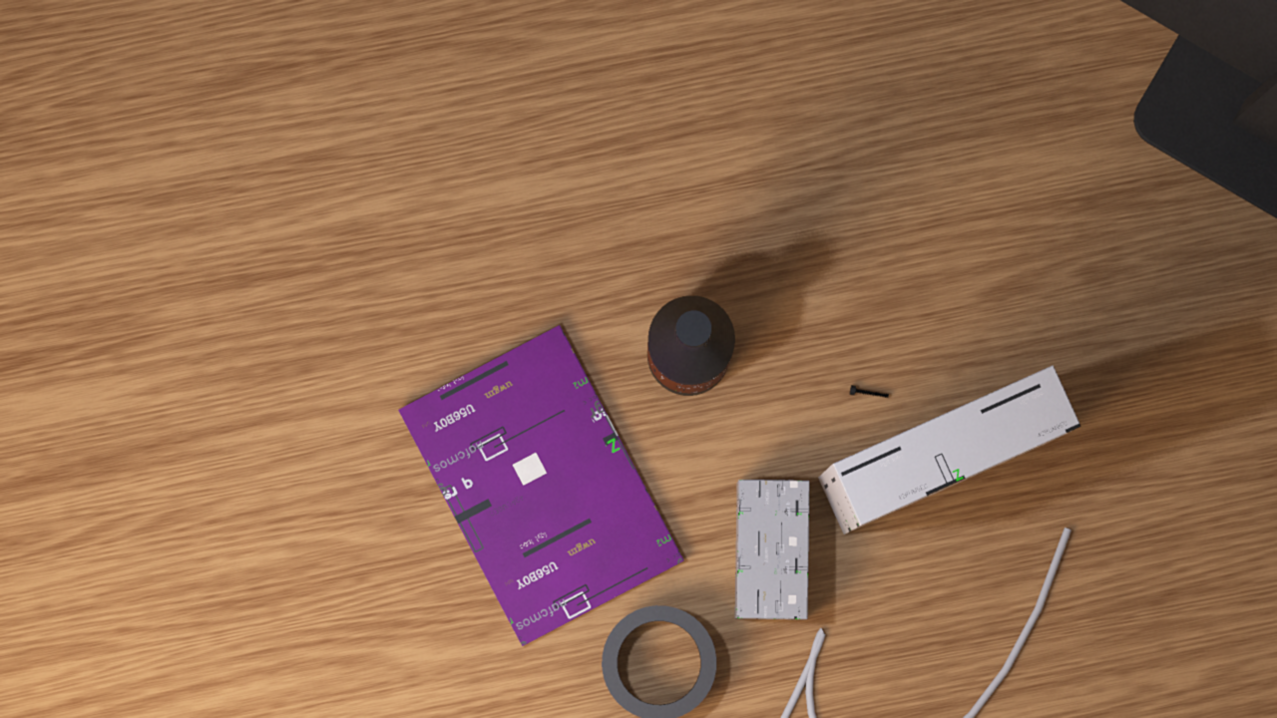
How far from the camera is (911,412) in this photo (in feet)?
12.025

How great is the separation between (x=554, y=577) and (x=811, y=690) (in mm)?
255

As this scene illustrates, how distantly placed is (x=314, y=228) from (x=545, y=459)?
0.301m

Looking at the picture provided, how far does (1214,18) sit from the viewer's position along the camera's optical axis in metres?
3.448

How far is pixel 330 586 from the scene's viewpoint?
365.3 cm

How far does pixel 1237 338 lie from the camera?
3.671 m

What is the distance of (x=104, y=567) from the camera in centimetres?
365.4

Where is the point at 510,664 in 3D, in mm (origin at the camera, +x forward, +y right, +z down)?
(3648, -117, 278)

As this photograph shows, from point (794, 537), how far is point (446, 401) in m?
0.343

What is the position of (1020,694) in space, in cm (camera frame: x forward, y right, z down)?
(364.7, 34.7, 30.5)

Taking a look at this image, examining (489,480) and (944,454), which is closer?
(944,454)

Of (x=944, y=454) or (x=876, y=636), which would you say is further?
(x=876, y=636)

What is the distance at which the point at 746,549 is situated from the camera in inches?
141.11

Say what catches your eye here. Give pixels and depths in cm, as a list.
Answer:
- bottle [690,345]: 336.7 cm
- box [949,450]: 339.2 cm

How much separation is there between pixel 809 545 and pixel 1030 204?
373mm

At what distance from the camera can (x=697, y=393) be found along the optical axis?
3642 mm

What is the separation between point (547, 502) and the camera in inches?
143.36
